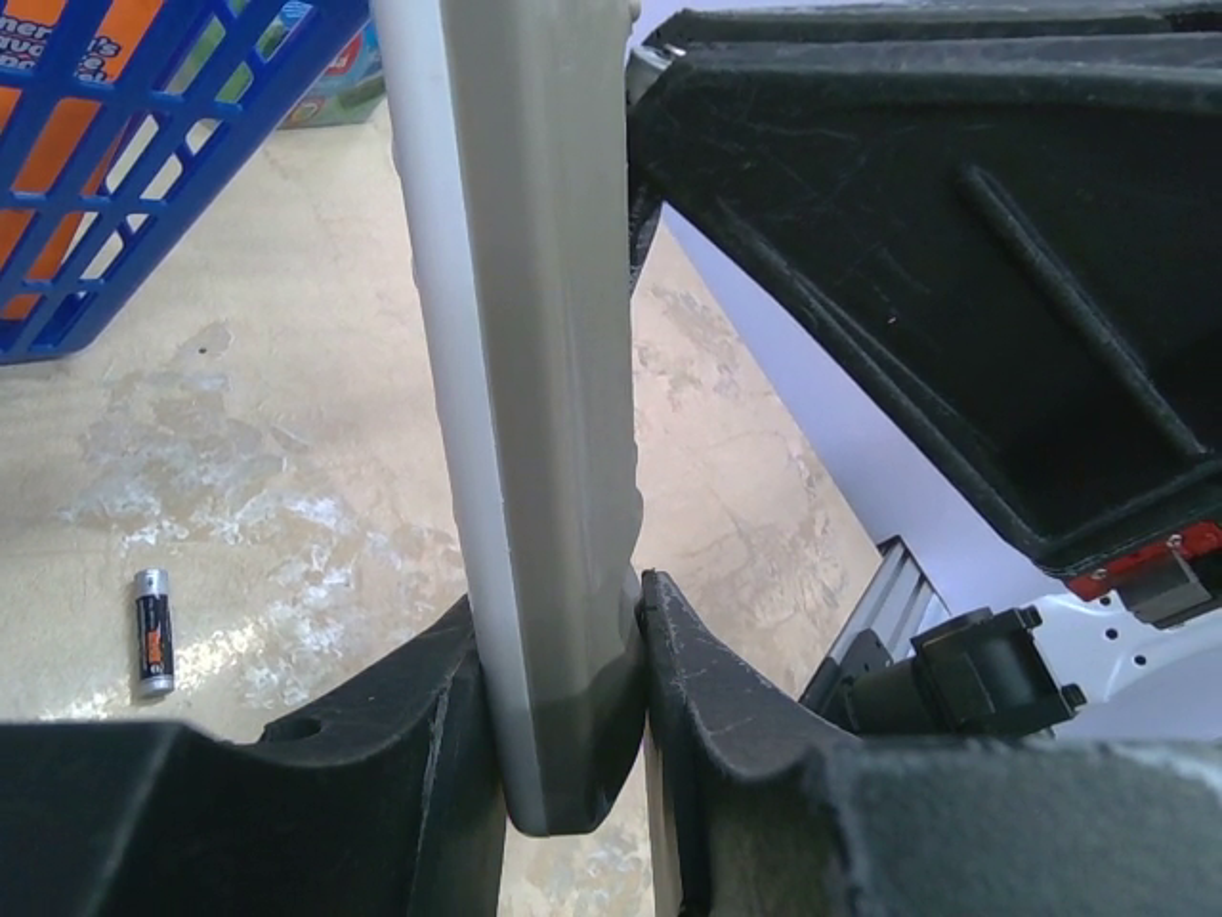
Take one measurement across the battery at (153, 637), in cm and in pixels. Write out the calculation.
True size ~ 4.3 cm
Edge pixels: (151, 569), (156, 695)
Size in the image = sqrt((156 - 151)**2 + (695 - 569)**2) = 126 px
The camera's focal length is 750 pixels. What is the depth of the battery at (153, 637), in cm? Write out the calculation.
Depth = focal length * true size / size in the image = 750 * 4.3 / 126 = 25.6 cm
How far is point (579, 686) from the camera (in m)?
0.10
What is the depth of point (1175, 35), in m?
0.08
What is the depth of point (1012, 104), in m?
0.07
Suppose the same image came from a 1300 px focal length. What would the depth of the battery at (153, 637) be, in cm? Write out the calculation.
Depth = focal length * true size / size in the image = 1300 * 4.3 / 126 = 44.4 cm
